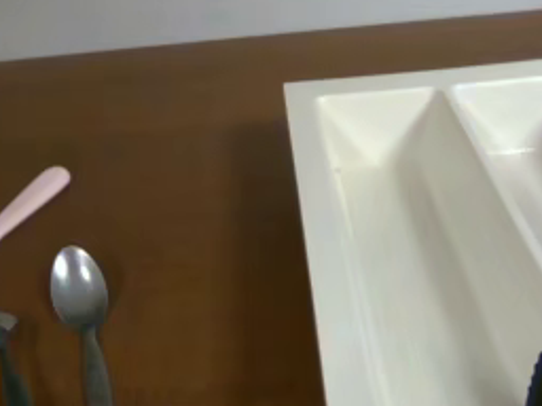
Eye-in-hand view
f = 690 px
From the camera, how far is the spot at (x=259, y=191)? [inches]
The spot at (x=259, y=191) sits about 16.5 inches away.
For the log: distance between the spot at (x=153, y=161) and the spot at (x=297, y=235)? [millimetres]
They're about 125 millimetres apart.
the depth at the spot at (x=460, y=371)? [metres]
The depth is 0.308 metres.
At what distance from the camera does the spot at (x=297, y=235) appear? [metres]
It's 0.383 metres away.
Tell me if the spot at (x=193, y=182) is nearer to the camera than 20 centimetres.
No
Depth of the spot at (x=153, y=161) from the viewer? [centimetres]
Depth: 45.4 centimetres.
